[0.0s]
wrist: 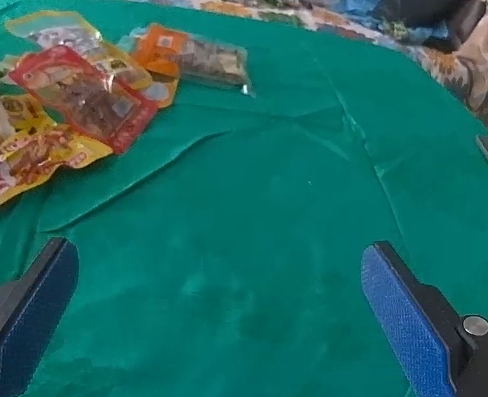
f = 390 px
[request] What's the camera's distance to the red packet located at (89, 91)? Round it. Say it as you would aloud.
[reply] twelve inches
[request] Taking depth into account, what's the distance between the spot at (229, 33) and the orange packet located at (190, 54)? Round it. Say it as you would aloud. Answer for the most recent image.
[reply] seven inches
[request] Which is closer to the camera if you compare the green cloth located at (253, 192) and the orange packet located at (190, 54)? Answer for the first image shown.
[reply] the green cloth
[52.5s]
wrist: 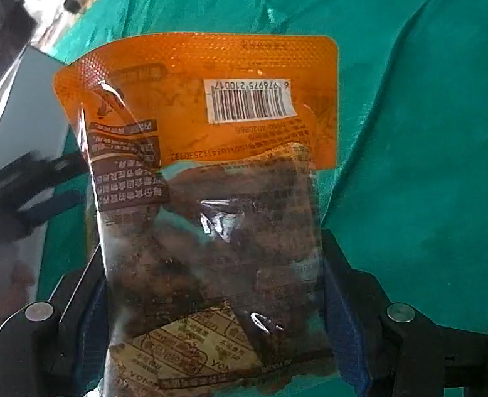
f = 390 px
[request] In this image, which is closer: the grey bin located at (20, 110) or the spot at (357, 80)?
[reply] the spot at (357, 80)
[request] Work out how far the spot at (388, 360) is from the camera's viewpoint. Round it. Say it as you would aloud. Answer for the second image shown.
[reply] three inches
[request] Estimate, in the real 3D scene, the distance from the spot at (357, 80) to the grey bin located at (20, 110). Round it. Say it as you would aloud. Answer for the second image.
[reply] eighteen inches
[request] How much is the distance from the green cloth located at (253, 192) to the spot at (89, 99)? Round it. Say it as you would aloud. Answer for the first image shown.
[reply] six inches
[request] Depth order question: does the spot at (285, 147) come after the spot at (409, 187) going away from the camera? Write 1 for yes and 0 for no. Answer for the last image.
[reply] 0
